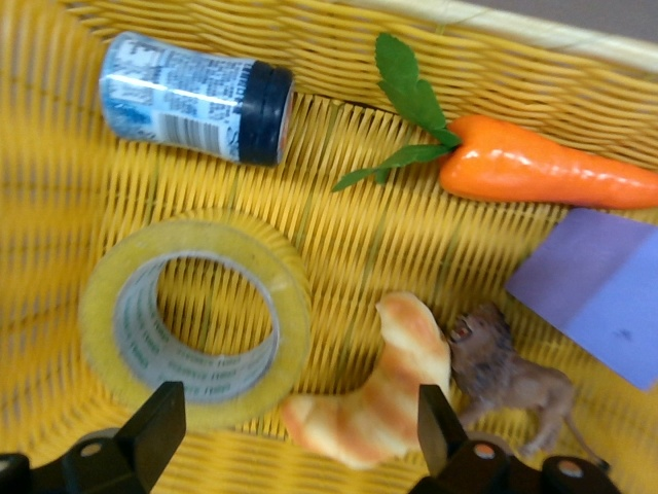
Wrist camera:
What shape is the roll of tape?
It is shaped like a ring.

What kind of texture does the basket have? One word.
Woven

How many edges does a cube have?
Twelve edges

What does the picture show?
A yellow woven basket holds a roll of tape, a small bottle with a dark cap, a toy carrot, a croissant, a lion figurine and a purplish-blue paper, with black gripper fingers at the bottom edge.

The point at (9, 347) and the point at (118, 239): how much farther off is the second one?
3.3 centimetres

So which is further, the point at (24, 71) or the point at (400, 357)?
The point at (400, 357)

